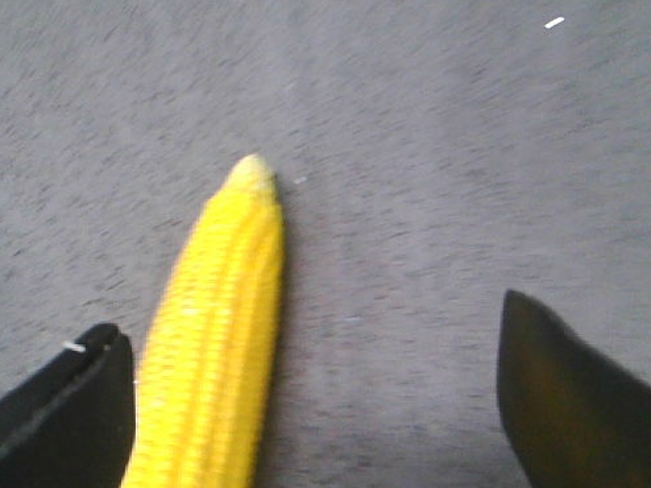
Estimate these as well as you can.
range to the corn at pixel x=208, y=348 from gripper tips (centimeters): 14.0
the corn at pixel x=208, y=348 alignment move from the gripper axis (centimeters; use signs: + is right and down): (-4.1, 7.3)
